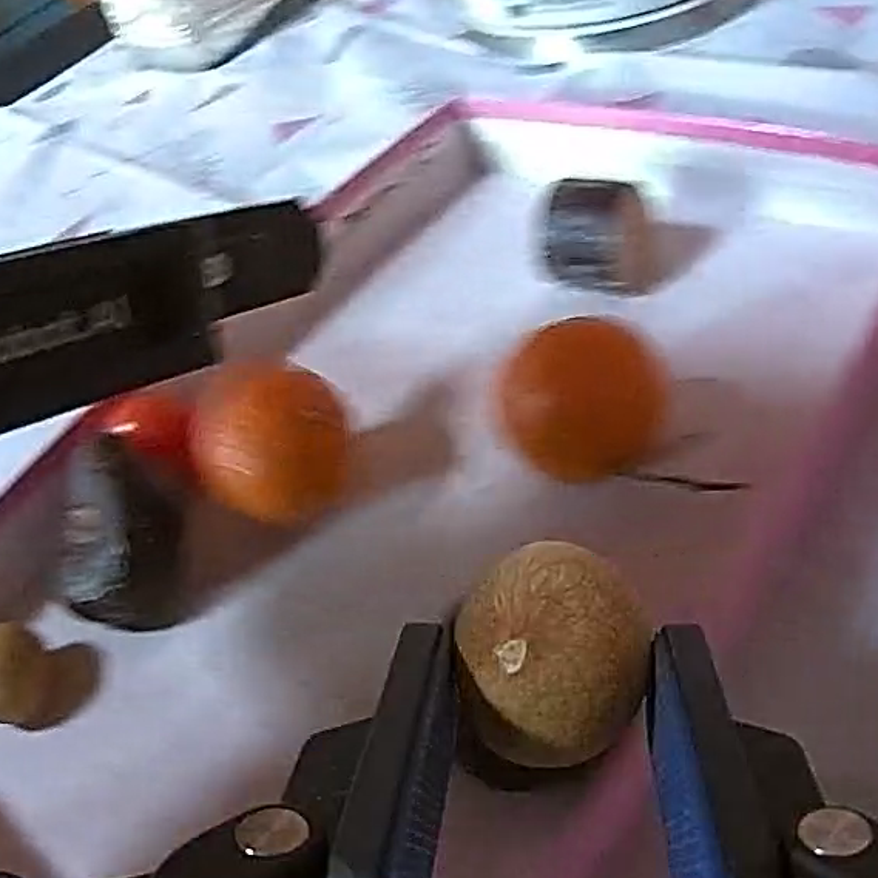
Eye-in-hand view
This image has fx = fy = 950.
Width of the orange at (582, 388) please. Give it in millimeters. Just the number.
38
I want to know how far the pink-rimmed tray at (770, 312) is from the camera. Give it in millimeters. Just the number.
264
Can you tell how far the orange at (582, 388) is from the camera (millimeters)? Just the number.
210
